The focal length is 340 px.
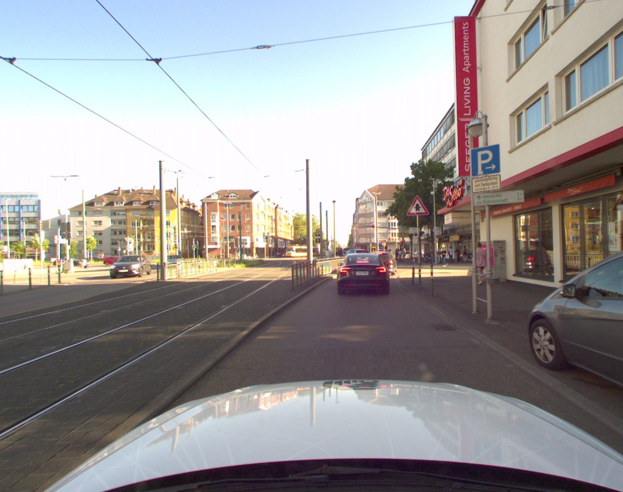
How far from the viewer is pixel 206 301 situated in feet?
35.0

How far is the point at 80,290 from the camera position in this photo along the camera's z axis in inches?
660

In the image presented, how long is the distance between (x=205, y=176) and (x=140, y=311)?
1159 cm

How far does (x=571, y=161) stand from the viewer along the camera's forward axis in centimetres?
714

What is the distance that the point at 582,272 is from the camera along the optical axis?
11.5 feet

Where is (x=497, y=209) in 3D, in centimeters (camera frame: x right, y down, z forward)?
(760, -145, 1328)

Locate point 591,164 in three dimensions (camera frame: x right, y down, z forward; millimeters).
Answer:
(6610, -1892, 7481)

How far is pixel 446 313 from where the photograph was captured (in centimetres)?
768

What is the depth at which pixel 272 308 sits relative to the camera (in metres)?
8.79

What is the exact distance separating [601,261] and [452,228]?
143 feet

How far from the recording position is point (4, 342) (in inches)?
256

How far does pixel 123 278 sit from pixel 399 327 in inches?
872

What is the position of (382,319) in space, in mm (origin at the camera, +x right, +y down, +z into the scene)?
(1570, 1596, 7378)

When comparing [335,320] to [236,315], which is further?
[236,315]

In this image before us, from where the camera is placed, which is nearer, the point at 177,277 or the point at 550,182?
the point at 550,182

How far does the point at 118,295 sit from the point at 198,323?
7.22m

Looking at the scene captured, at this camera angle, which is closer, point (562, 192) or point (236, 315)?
point (236, 315)

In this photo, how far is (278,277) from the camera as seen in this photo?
65.5ft

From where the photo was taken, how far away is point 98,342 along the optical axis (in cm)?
619

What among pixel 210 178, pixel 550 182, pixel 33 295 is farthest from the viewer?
pixel 210 178

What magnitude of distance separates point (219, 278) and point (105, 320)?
40.8 ft

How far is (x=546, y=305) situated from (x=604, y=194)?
21.2ft

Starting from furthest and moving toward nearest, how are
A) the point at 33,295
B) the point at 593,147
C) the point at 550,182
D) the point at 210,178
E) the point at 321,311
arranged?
the point at 210,178 > the point at 33,295 > the point at 550,182 > the point at 321,311 > the point at 593,147
